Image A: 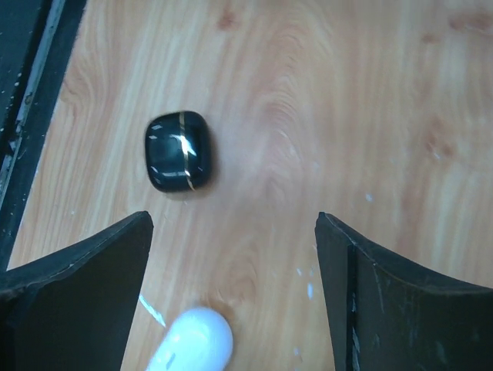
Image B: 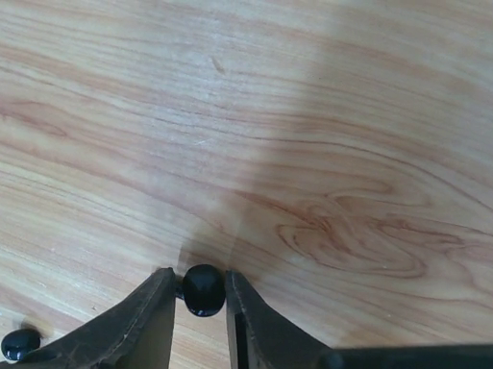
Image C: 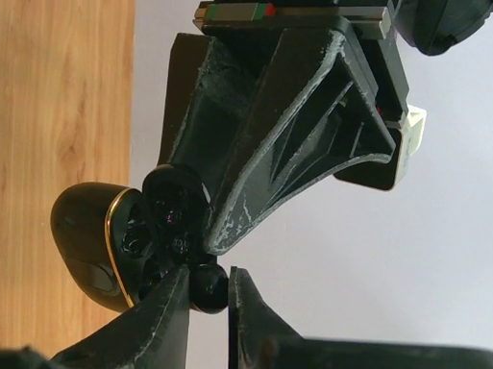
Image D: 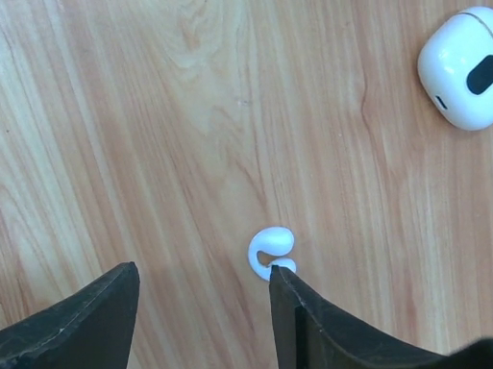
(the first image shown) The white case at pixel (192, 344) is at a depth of 0.191 m.
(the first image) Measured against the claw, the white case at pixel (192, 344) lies left.
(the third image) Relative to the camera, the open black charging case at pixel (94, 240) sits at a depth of 0.127 m.
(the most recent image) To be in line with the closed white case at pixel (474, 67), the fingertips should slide 0.124 m to the right.
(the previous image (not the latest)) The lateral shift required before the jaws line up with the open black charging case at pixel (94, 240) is 0.032 m to the left.
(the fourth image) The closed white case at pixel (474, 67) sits 0.188 m from the camera.
